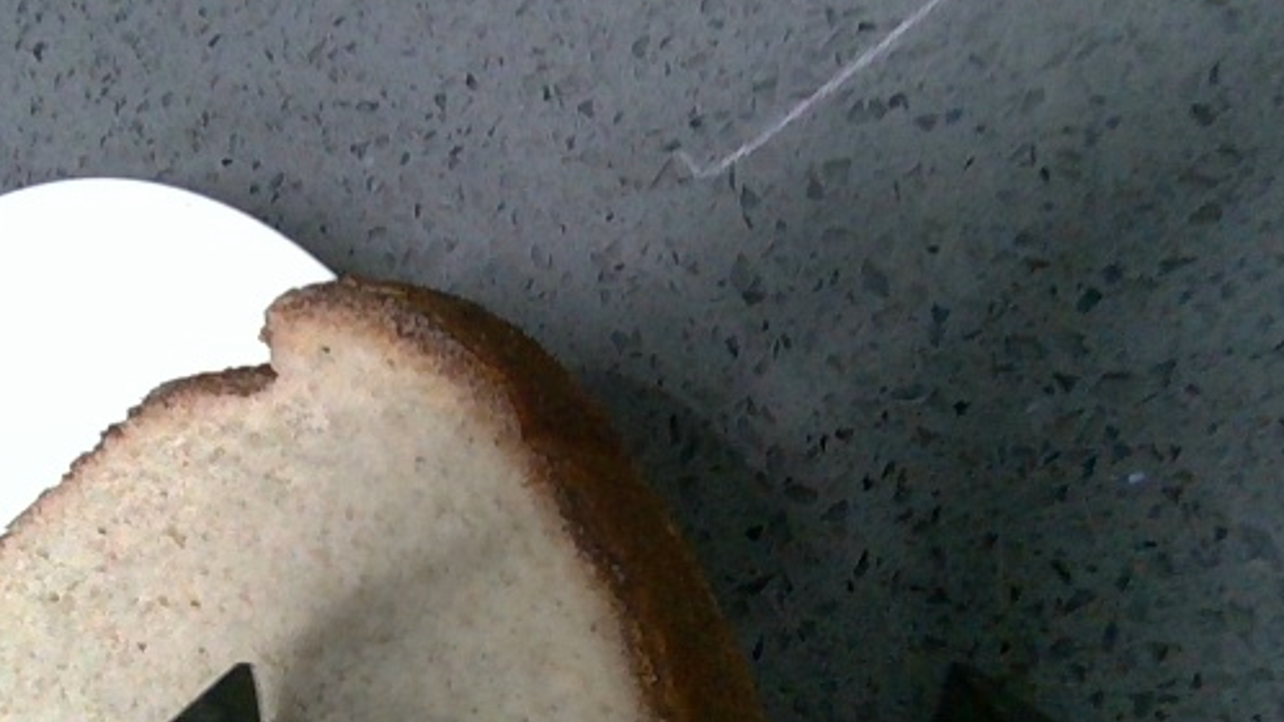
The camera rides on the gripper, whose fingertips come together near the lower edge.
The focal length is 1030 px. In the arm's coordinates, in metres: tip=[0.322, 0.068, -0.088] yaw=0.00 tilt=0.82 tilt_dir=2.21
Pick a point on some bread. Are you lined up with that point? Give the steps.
Bread: at (424, 718)
Spot straight below the gripper: (579, 698)
Gap right in the picture: about -0.009 m
Gap up in the picture: about -0.001 m
Picture right, in the arm's axes = (cos(yaw), sin(yaw)) = (cos(0.00), sin(0.00)) = (1.000, 0.000)
Picture up, in the arm's axes = (-sin(yaw), cos(yaw)) = (0.000, 1.000)
Move = gap right * picture right + gap up * picture up = -0.009 * (1.000, 0.000) + (-0.001) * (0.000, 1.000) = (-0.009, -0.001) m
Target = tip + move = (0.322, 0.068) + (-0.009, -0.001) = (0.313, 0.067) m
Length of the move = sqrt((-0.009)^2 + (-0.001)^2) = 0.009 m
Lined up (within 0.02 m)? 0.009 < 0.02, so yes
